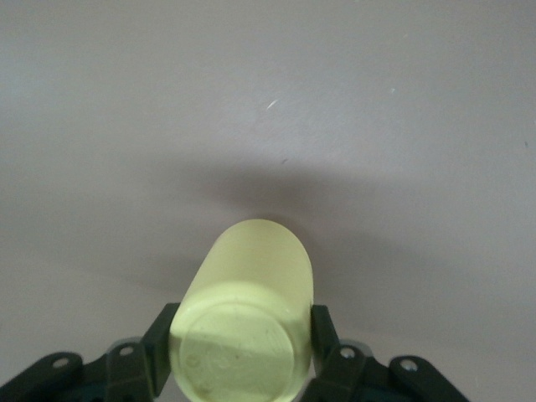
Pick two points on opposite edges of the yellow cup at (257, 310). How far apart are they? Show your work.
Physical span ≈ 5.4 cm
Edges: (177, 310), (309, 310)
Span in pixels = 309 − 177 = 132 px
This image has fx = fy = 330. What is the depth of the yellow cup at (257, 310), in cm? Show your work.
Distance = focal length × physical span / span in pixels = 330 × 5.4 / 132 = 13.5 cm
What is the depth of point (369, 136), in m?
0.246
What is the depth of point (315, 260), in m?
0.263
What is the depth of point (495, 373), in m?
0.268
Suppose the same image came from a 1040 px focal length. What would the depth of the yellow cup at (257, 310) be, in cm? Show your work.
Distance = focal length × physical span / span in pixels = 1040 × 5.4 / 132 = 42.5 cm
